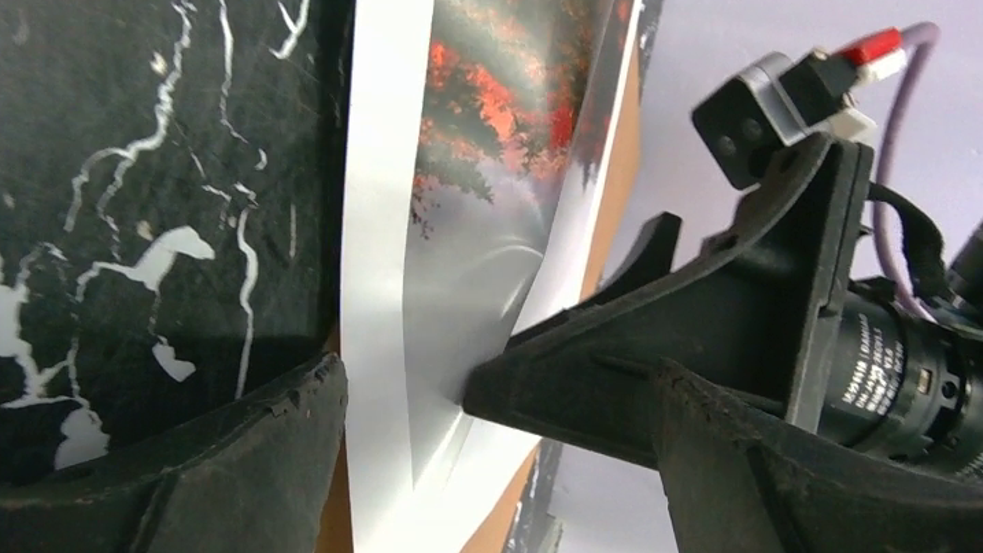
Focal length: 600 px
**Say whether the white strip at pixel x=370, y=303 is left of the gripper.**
yes

